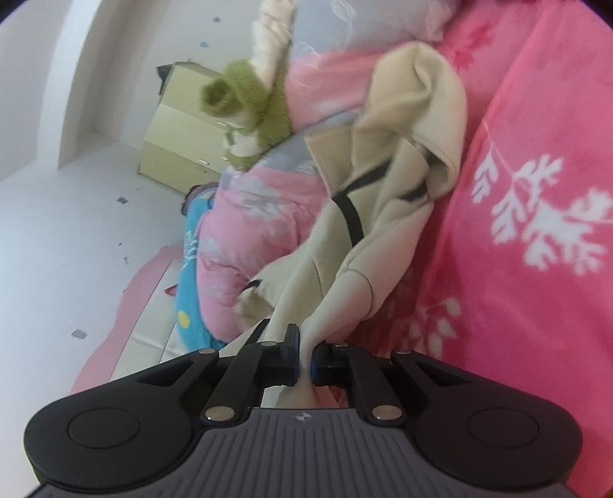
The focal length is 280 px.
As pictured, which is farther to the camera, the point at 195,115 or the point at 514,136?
the point at 195,115

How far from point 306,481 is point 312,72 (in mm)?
503

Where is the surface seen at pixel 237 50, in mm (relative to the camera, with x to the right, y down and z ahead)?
(-557, -1789, 1887)

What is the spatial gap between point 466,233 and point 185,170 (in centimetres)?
234.2

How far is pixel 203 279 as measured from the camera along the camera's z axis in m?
0.71

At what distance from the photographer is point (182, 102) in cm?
183.6

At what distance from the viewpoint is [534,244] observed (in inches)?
5.29

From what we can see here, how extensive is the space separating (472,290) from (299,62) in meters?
0.44

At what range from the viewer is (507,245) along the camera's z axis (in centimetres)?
15.7

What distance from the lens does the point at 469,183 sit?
21.3cm

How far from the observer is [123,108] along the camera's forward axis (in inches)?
84.39

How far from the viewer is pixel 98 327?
1194mm

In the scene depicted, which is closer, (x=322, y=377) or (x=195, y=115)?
(x=322, y=377)

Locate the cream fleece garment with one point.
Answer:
(383,238)

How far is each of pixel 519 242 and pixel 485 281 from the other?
3.6cm

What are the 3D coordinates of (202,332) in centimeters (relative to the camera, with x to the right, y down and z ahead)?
(-28.0, 19.1, 74.3)

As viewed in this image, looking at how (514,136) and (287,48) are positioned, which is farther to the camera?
(287,48)

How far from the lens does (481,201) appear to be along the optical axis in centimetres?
19.3
